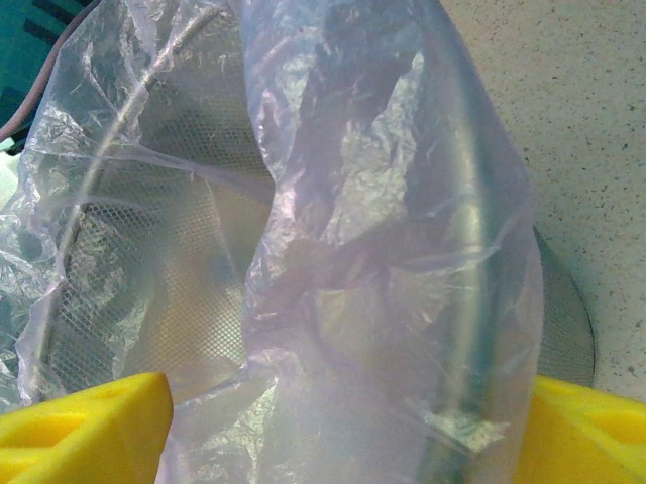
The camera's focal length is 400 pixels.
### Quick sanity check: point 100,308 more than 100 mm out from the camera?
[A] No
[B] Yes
[B]

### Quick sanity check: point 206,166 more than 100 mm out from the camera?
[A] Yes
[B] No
[A]

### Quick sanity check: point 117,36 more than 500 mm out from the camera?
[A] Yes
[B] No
[B]

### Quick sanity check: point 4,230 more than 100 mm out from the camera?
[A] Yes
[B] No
[A]

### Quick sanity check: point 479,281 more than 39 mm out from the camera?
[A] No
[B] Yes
[B]

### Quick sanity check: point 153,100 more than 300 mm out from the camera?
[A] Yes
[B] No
[B]

